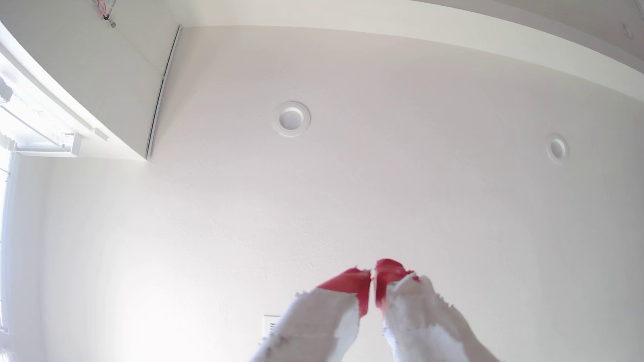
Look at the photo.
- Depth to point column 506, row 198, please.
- 69.7cm.
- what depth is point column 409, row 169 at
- 69.4cm.
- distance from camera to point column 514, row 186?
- 70.2cm.
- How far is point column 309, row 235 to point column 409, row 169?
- 20.1cm.
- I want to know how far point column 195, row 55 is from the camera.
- 70.5cm.
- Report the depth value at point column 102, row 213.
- 65.1cm.
